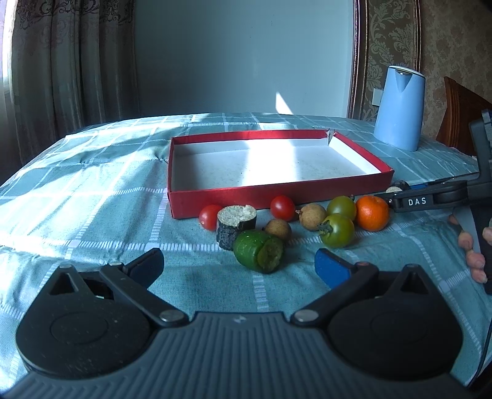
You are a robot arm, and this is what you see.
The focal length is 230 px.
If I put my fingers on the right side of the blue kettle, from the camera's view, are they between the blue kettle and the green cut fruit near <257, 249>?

no

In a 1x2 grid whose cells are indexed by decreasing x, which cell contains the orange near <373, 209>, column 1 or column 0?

column 0

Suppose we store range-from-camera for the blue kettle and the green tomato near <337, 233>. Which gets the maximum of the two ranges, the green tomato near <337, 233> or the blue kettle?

the blue kettle

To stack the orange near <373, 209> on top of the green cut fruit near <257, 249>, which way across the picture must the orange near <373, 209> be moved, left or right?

left

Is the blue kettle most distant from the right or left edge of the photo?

left

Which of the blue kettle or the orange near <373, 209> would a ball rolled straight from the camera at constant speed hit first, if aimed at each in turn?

the orange

